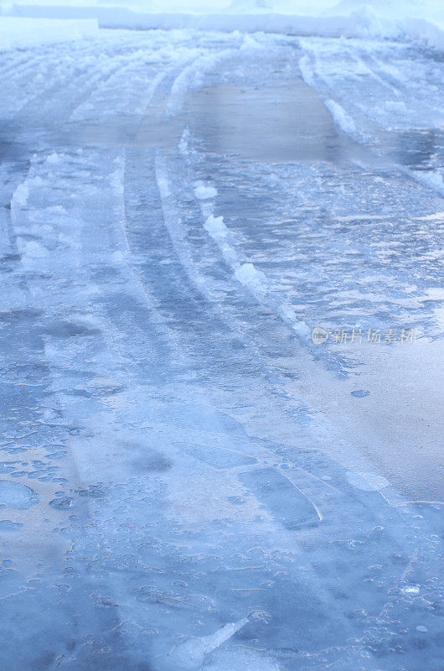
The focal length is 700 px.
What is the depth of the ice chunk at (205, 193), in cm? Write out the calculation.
Edge pixels: (194, 192), (217, 192)
Physical size ≈ 17.0 cm
Apparent size = 217 - 194 = 23 px
Depth = focal length × physical size / apparent size = 700 × 17.0 / 23 = 517.4 cm
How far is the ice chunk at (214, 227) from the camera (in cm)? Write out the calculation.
Edge pixels: (203, 226), (227, 226)
Physical size ≈ 14.7 cm
Apparent size = 227 - 203 = 24 px
Depth = focal length × physical size / apparent size = 700 × 14.7 / 24 = 428.8 cm
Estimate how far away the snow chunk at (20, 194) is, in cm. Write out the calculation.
Edge pixels: (25, 180), (18, 205)
Physical size ≈ 18.8 cm
Apparent size = √((25 - 18)² + (205 - 180)²) = 26 px
Depth = focal length × physical size / apparent size = 700 × 18.8 / 26 = 506.2 cm
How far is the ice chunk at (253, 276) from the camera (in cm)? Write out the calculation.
Edge pixels: (238, 266), (266, 290)
Physical size ≈ 19.2 cm
Apparent size = √((266 - 238)² + (290 - 266)²) = 37 px
Depth = focal length × physical size / apparent size = 700 × 19.2 / 37 = 363.2 cm
